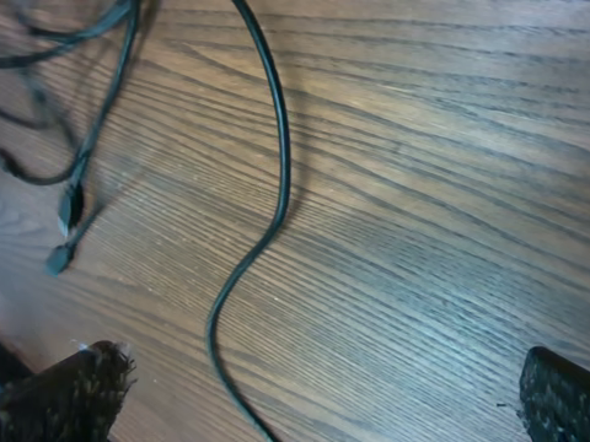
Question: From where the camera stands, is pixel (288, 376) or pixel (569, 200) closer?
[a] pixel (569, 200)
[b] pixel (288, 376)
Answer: a

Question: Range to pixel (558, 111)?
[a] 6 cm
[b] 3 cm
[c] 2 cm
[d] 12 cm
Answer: d

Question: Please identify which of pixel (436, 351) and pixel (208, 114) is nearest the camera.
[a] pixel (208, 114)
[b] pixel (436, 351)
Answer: b

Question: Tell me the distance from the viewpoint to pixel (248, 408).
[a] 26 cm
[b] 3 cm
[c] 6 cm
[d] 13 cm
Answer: a

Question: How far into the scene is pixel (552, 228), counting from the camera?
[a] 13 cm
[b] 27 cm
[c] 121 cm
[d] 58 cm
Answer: a

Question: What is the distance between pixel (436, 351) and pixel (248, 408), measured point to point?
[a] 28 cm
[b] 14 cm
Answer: b

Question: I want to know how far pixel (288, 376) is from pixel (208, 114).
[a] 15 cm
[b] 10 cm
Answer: a

